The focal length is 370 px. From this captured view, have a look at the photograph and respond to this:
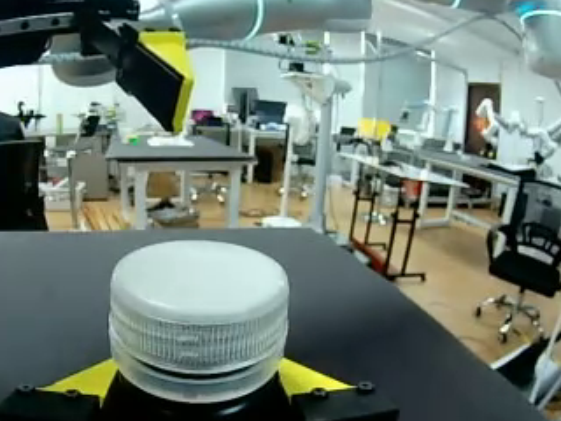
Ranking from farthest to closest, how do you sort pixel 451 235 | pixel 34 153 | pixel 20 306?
pixel 451 235
pixel 34 153
pixel 20 306

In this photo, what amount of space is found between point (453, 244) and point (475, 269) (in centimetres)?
64.1

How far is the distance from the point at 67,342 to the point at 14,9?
12.85 inches

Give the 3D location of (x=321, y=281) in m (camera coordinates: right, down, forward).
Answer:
(0.066, 0.108, 0.569)

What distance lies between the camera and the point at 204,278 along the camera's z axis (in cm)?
8.6

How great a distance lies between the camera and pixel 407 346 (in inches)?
16.13

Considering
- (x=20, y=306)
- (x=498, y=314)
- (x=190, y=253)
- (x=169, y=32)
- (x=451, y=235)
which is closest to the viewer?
(x=190, y=253)

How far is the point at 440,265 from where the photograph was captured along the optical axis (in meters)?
2.842

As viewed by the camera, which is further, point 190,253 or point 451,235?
point 451,235

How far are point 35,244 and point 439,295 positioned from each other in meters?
2.354

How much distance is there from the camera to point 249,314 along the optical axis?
79mm

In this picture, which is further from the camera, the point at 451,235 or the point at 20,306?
the point at 451,235

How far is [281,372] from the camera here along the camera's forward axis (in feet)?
0.332

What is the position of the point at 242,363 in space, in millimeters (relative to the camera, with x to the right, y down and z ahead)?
(-7, 35, 80)

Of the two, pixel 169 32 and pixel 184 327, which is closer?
pixel 184 327

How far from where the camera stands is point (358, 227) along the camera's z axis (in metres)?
3.081

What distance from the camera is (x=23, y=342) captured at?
0.987 ft

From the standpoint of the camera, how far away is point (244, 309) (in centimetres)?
7.8

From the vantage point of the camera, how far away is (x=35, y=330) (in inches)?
12.84

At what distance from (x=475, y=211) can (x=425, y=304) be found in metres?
3.024

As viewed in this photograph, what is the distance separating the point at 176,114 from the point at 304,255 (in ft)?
1.873

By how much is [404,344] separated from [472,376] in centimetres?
9.8

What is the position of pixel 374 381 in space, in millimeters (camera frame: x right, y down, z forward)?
(103, 169, 343)
